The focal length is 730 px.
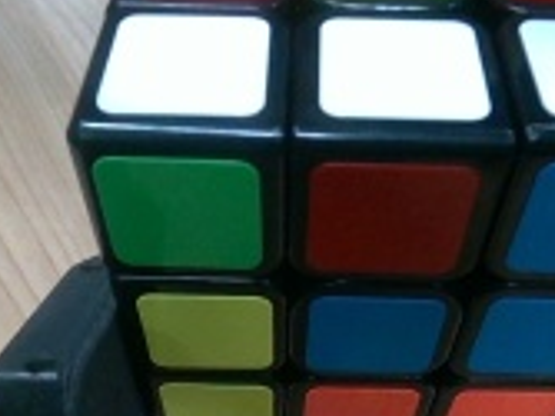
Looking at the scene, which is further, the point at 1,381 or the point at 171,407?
the point at 171,407

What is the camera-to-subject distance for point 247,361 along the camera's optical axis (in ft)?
0.258

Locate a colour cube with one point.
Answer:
(390, 154)

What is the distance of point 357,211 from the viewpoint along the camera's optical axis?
2.46 inches

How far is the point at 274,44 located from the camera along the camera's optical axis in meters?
0.064

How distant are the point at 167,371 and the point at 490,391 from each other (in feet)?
0.123

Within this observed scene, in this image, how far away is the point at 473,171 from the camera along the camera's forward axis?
59 millimetres

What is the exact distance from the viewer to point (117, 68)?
0.204 ft

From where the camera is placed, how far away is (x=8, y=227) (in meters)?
0.170

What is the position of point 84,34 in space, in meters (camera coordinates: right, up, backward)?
(-0.058, 0.052, -0.222)

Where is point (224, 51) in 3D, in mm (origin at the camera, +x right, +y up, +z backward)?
(-5, 13, -64)

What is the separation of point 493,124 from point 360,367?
3.3 centimetres

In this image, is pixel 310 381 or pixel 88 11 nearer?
pixel 310 381

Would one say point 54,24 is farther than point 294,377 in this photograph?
Yes

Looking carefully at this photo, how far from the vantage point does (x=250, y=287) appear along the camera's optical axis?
2.75 inches

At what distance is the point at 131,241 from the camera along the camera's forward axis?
0.216 feet

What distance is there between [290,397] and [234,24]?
43mm
